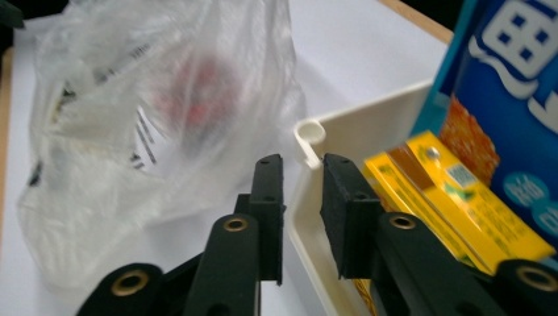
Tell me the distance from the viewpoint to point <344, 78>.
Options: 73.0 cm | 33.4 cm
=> 33.4 cm
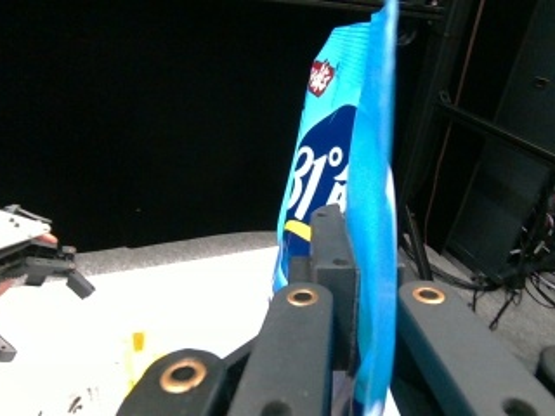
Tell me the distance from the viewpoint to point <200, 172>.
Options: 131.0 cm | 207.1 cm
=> 131.0 cm
